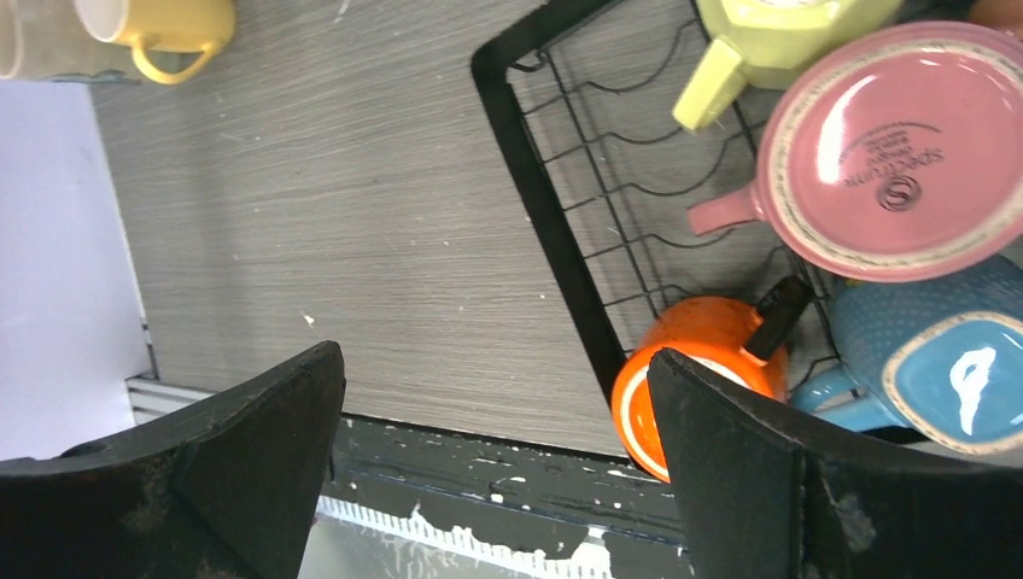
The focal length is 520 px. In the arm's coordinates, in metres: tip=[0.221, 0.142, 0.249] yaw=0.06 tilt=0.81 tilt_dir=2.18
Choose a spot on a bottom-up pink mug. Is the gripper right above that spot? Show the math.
Bottom-up pink mug: pixel (886, 189)
Going straight down, the gripper lands at: (668, 259)
Error right in the image: about 0.100 m
Error up in the image: about 0.048 m
Image right, in the arm's axes = (cos(yaw), sin(yaw)) = (cos(0.06), sin(0.06)) = (0.998, 0.060)
Image up, in the arm's axes = (-sin(yaw), cos(yaw)) = (-0.060, 0.998)
Move = error right * image right + error up * image up = 0.100 * (0.998, 0.060) + 0.048 * (-0.060, 0.998) = (0.097, 0.054) m
Goal = tip + move = (0.221, 0.142) + (0.097, 0.054) = (0.318, 0.196) m
Distance to move = sqrt(0.097^2 + 0.054^2) = 0.111 m
Lined up (within 0.02 m)? 0.111 >= 0.02, so no
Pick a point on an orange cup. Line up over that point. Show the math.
Orange cup: pixel (726, 332)
Going straight down, the gripper lands at: (668, 259)
Error right in the image: about 0.048 m
Error up in the image: about -0.024 m
Image right, in the arm's axes = (cos(yaw), sin(yaw)) = (cos(0.06), sin(0.06)) = (0.998, 0.060)
Image up, in the arm's axes = (-sin(yaw), cos(yaw)) = (-0.060, 0.998)
Move = error right * image right + error up * image up = 0.048 * (0.998, 0.060) + (-0.024) * (-0.060, 0.998) = (0.049, -0.021) m
Goal = tip + move = (0.221, 0.142) + (0.049, -0.021) = (0.270, 0.121) m
Distance to move = sqrt(0.049^2 + (-0.021)^2) = 0.053 m
Already lined up (within 0.02 m)? 0.053 >= 0.02, so no
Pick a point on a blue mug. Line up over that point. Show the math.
Blue mug: pixel (928, 334)
Going straight down, the gripper lands at: (668, 259)
Error right in the image: about 0.120 m
Error up in the image: about -0.004 m
Image right, in the arm's axes = (cos(yaw), sin(yaw)) = (cos(0.06), sin(0.06)) = (0.998, 0.060)
Image up, in the arm's axes = (-sin(yaw), cos(yaw)) = (-0.060, 0.998)
Move = error right * image right + error up * image up = 0.120 * (0.998, 0.060) + (-0.004) * (-0.060, 0.998) = (0.120, 0.003) m
Goal = tip + move = (0.221, 0.142) + (0.120, 0.003) = (0.341, 0.145) m
Distance to move = sqrt(0.120^2 + 0.003^2) = 0.120 m
Already lined up (within 0.02 m)? 0.120 >= 0.02, so no
